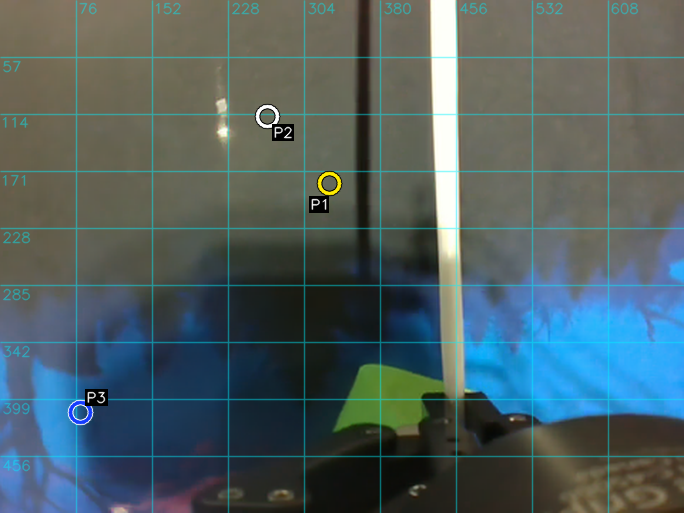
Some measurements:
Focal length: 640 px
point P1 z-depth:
36.9 cm
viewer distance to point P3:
36.5 cm
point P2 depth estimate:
35.9 cm
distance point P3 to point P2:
19.7 cm
